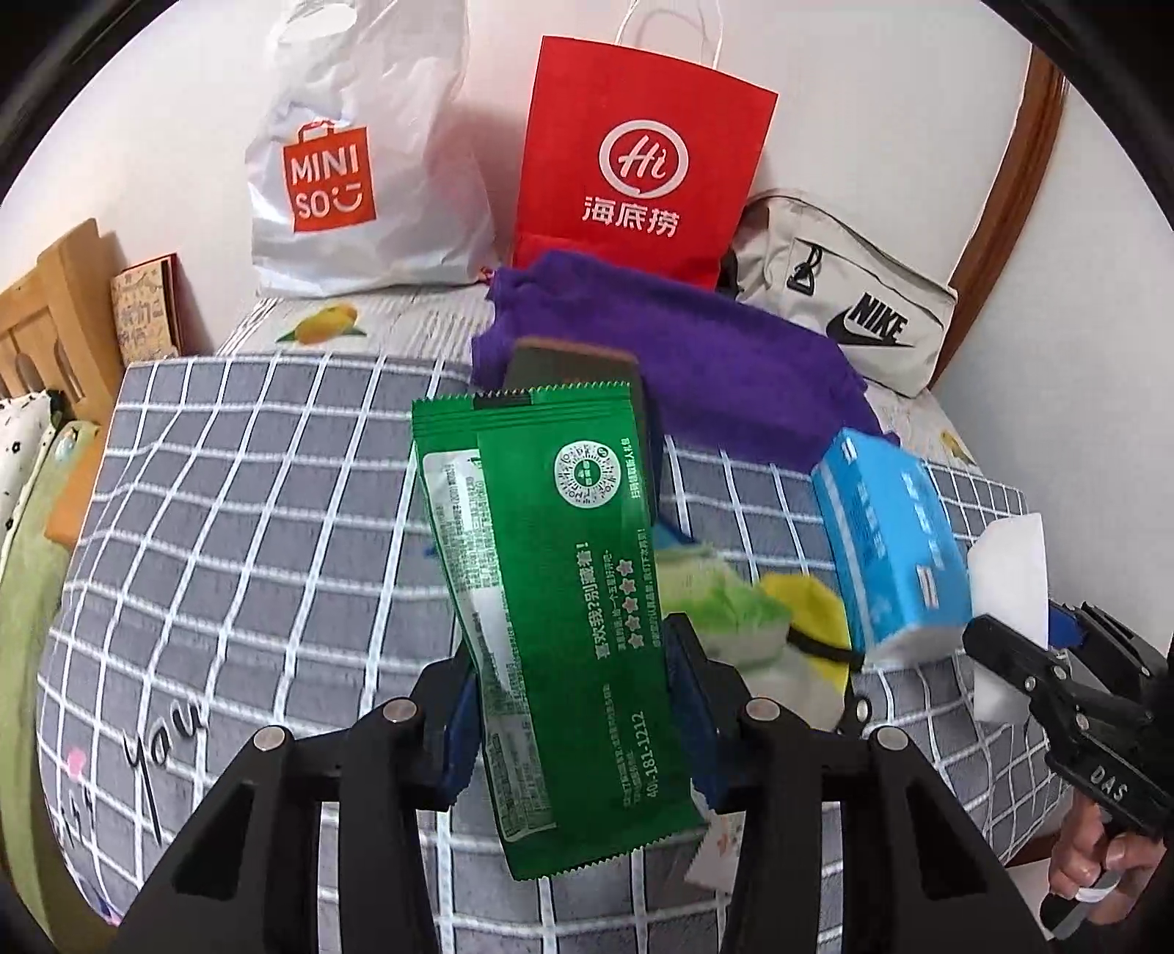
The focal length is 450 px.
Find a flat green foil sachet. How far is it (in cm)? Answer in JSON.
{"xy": [558, 610], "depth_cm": 9.8}
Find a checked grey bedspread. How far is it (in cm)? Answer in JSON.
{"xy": [243, 529], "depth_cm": 20.8}
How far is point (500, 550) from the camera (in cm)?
9.5
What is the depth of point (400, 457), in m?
0.255
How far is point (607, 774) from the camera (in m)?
0.097
